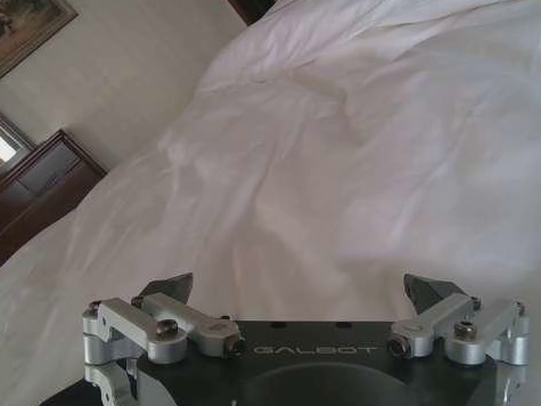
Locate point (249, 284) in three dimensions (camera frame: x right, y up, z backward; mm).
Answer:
(-15, -60, -333)

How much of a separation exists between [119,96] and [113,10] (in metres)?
0.608

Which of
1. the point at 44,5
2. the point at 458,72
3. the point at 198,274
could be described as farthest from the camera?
the point at 44,5

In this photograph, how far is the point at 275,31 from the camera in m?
0.912

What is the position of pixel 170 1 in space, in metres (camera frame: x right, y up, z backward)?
(-0.751, 1.508, -3.273)

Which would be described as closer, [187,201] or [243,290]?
[243,290]

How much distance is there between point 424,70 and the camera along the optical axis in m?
0.349

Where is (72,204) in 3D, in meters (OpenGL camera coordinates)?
(-1.260, -0.009, -2.858)

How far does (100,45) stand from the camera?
316.5 centimetres

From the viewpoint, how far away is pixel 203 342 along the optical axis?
0.405ft

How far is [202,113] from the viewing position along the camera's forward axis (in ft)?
3.184

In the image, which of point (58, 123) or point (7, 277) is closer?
point (7, 277)

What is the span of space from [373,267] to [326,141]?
0.169 m

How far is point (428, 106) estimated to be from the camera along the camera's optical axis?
1.015ft

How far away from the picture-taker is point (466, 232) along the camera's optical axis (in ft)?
0.714

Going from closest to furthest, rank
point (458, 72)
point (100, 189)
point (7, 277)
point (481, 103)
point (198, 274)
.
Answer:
point (481, 103)
point (458, 72)
point (198, 274)
point (7, 277)
point (100, 189)

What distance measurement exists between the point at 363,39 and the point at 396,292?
0.477m

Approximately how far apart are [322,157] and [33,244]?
1160 mm

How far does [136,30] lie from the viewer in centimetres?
322.6

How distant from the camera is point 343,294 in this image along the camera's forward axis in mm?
251

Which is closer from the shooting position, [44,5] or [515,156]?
[515,156]

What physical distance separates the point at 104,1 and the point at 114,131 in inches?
36.45

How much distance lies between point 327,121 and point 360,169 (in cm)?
13.4
